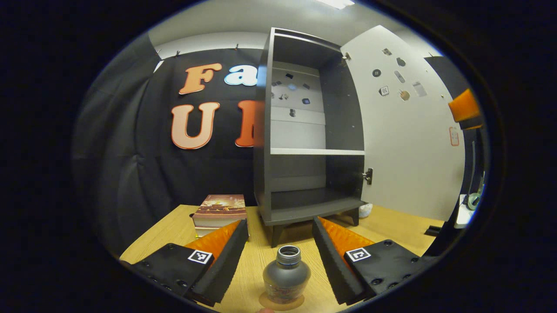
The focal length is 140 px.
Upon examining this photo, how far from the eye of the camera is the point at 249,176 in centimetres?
75.9

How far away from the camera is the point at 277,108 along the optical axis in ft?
2.039

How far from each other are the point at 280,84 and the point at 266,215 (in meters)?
0.667

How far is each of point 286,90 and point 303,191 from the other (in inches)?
22.32

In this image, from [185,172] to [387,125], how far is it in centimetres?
95.3

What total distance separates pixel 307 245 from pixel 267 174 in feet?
0.994

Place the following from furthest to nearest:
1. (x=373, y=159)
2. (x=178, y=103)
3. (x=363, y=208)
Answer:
(x=178, y=103) > (x=363, y=208) > (x=373, y=159)

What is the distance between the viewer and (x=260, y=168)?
39.9 cm

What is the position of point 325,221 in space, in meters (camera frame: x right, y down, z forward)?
(0.046, 0.075, 0.130)

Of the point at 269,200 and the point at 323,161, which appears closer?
the point at 269,200

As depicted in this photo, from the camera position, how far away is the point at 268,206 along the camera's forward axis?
0.344m

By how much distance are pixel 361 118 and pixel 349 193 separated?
33.7 cm

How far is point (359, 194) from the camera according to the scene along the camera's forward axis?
45.4cm

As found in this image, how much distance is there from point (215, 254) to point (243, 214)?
1.145 ft

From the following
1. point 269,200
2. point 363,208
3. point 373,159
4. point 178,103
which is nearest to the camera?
point 269,200

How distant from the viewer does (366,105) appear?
400mm

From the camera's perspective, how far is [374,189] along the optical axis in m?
0.382

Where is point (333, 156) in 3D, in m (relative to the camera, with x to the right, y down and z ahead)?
(0.242, -0.015, 0.627)

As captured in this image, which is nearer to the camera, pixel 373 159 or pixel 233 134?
pixel 373 159

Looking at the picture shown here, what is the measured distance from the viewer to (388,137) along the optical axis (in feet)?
1.081

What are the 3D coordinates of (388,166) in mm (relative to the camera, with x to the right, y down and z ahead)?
(323, 25, 333)

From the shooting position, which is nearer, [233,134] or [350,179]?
[350,179]

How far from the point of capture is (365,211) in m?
0.485
